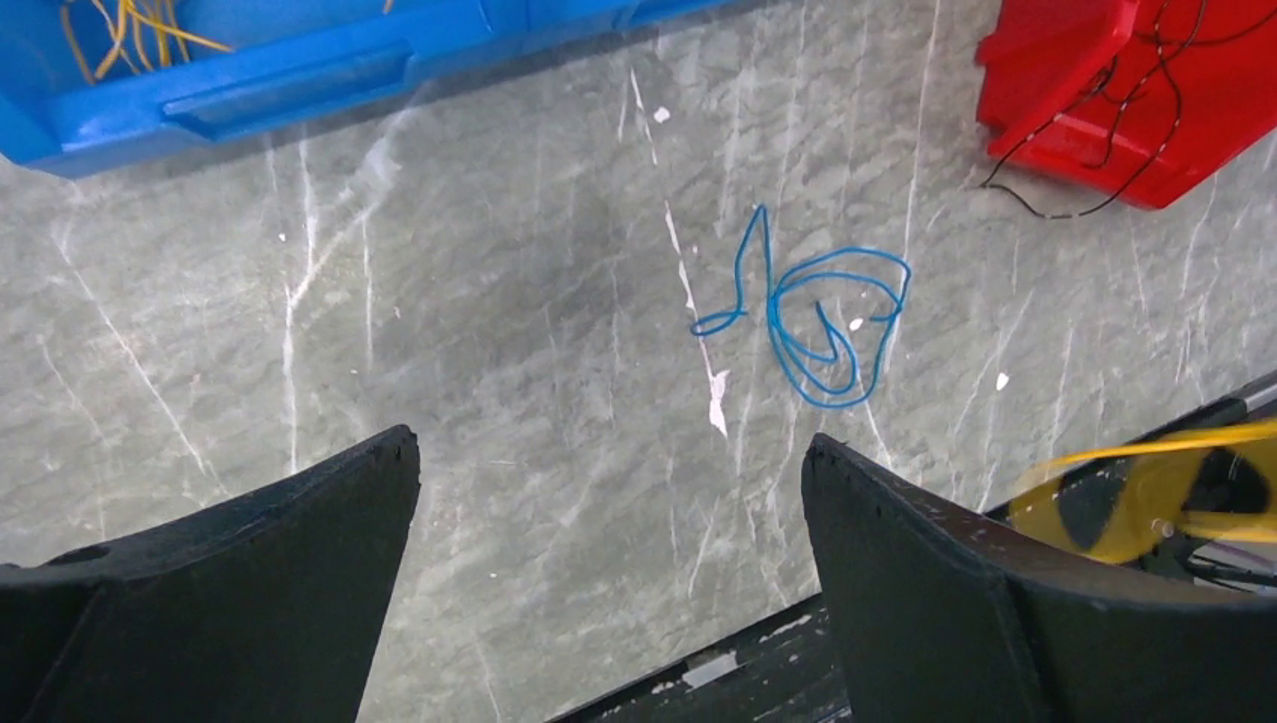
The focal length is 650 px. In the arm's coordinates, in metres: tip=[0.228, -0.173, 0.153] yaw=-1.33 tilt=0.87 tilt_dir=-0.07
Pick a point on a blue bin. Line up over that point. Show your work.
Blue bin: pixel (326, 56)
Going straight down, the gripper lands at: (514, 381)
Offset right in the picture ~ -0.066 m
Offset up in the picture ~ 0.107 m
Picture right, in the arm's axes = (cos(yaw), sin(yaw)) = (cos(-1.33), sin(-1.33)) = (0.238, -0.971)
Picture up, in the arm's axes = (-sin(yaw), cos(yaw)) = (0.971, 0.238)
Move = offset right * picture right + offset up * picture up = -0.066 * (0.238, -0.971) + 0.107 * (0.971, 0.238) = (0.088, 0.090) m
Goal = tip + move = (0.228, -0.173) + (0.088, 0.090) = (0.316, -0.083) m
Length of the move = sqrt(0.088**2 + 0.090**2) = 0.126 m
Already lined up (within 0.02 m)? 0.126 >= 0.02, so no
